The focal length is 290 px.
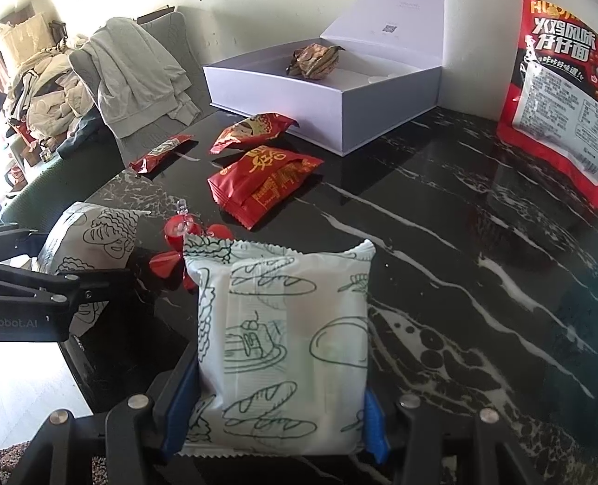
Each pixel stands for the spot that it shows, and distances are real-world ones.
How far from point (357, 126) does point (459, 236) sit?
0.399 feet

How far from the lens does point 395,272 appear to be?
0.156m

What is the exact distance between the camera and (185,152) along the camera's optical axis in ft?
0.867

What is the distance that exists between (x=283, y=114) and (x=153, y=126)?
0.704 meters

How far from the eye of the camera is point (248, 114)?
0.298 meters

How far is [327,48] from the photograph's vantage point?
0.319 m

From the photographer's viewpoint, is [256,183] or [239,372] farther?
[256,183]

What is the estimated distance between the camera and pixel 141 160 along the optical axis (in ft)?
0.828

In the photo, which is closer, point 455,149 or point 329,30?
point 455,149

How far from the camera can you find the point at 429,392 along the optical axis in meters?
0.111

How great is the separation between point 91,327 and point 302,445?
151 millimetres

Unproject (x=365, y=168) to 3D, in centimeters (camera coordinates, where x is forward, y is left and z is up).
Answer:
(22.1, -5.4, 6.0)

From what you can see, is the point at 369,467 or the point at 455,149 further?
the point at 455,149

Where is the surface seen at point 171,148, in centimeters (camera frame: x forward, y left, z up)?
(26.1, 12.8, 10.0)

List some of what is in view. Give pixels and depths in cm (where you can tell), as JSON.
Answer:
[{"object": "big red noodle bag", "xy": [563, 88]}, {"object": "gripped white packet", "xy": [280, 329], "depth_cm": 9.1}, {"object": "loose white packet", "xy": [94, 237], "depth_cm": 13.5}]

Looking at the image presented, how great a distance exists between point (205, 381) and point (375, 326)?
8.7 centimetres

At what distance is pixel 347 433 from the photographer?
0.078 meters

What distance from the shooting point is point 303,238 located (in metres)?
0.176
